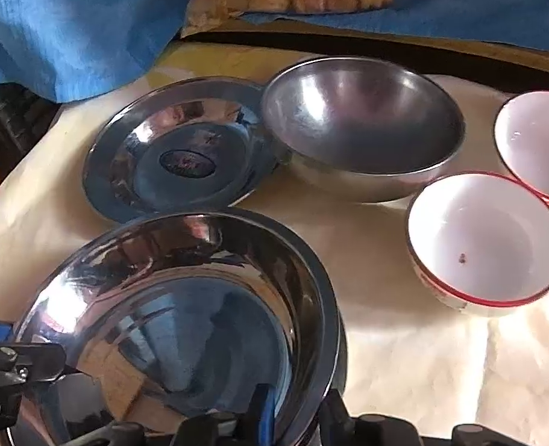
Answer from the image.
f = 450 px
Please report how much more distance separates the camera from the flat steel plate near column 182, row 162 than from the deep steel bowl near column 363, row 126. Answer: about 0.057 m
Give the 3D distance separating the flat steel plate near column 182, row 162 and the deep steel bowl near column 363, row 126. Answer: about 0.143 m
Compare the depth of pixel column 144, row 111 and pixel column 3, row 374; which is closer to the camera? Answer: pixel column 3, row 374
Camera-to-pixel column 429, row 56 range? Answer: about 0.317 m
From where the camera is, is pixel column 527, row 109 the more distant one compared to pixel column 452, row 53? Answer: no
Estimate depth: pixel column 425, row 30. Answer: about 0.302 m
How far is it from pixel column 144, row 111 over to pixel column 452, row 53? Answer: about 0.254 m
How far does the camera sit from pixel column 14, row 351? Answer: about 0.158 m
